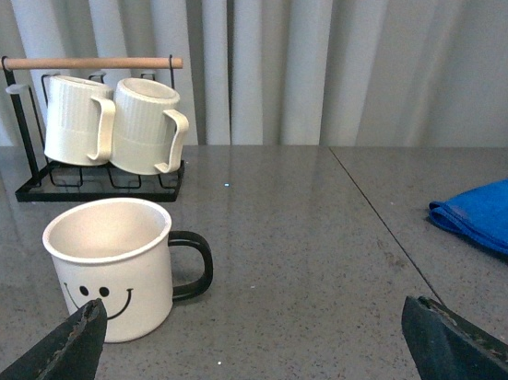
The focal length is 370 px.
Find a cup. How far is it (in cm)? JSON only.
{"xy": [113, 267], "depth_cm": 24.8}
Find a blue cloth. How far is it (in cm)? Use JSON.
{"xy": [478, 213], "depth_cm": 42.2}
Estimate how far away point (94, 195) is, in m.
0.514
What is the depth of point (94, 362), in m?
0.092
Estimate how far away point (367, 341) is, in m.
0.291
